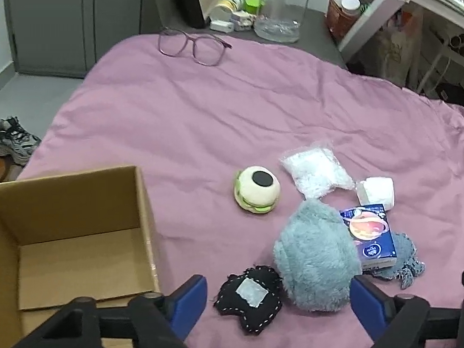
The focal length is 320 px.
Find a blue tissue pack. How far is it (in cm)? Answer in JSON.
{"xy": [366, 223], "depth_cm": 33.9}
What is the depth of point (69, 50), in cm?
103.1
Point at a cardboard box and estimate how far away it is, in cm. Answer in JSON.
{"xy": [50, 241], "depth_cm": 26.1}
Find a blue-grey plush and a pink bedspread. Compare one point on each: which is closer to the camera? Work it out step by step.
Blue-grey plush: pixel (315, 250), depth ≈ 26.0 cm
Pink bedspread: pixel (177, 118), depth ≈ 41.2 cm
Compare the depths: 26.0 < 41.2
Closer: blue-grey plush
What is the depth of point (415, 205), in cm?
41.6
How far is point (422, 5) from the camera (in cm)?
51.7
